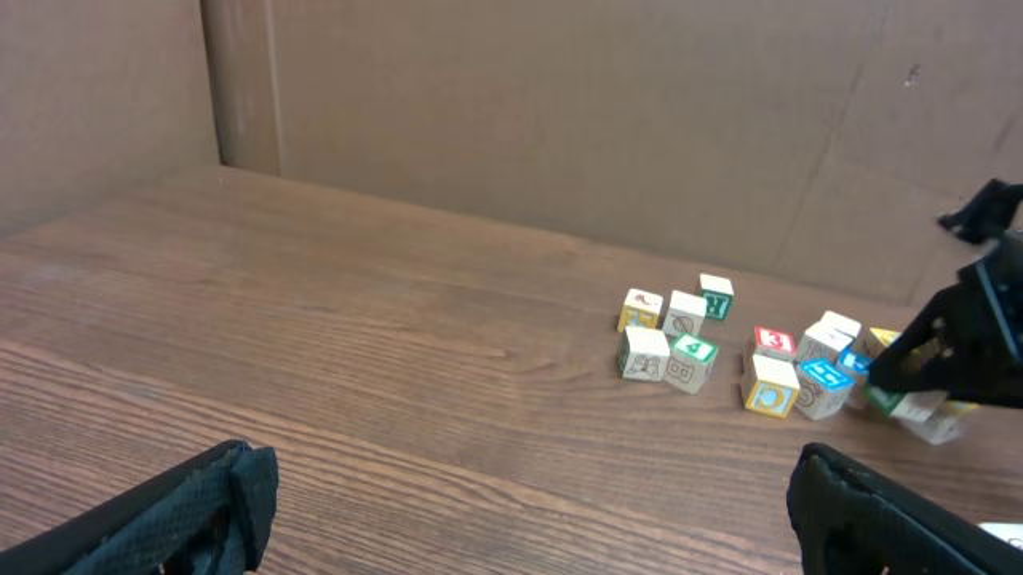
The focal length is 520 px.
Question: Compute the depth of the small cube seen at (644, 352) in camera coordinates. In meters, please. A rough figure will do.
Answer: approximately 0.39 m

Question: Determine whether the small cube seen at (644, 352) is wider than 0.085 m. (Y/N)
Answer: N

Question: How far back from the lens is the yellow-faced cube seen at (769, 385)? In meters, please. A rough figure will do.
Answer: approximately 0.37 m

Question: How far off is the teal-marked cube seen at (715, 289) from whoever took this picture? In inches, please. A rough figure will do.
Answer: approximately 19 in

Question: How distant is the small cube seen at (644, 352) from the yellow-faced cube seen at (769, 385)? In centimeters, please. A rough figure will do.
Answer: approximately 9 cm

